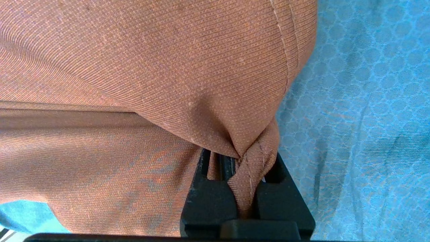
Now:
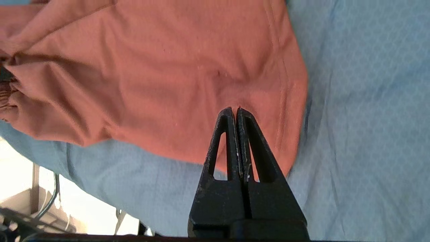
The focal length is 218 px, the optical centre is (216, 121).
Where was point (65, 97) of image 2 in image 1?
out of view
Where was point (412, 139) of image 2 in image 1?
out of view
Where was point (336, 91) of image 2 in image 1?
[371, 138]
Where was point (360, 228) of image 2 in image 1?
out of view
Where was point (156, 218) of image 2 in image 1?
out of view
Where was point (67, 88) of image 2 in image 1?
out of view
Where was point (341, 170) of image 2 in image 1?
out of view
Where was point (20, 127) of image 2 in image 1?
out of view
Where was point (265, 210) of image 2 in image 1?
on the gripper
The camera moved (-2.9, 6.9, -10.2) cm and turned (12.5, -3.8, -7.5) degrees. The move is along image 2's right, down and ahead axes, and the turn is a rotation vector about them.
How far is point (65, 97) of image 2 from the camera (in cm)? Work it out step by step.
Same point in image 1: out of view, so can't triangulate
Estimated depth ≈ 28.4 cm
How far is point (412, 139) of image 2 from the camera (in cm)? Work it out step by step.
Same point in image 1: out of view, so can't triangulate
Estimated depth ≈ 18.1 cm
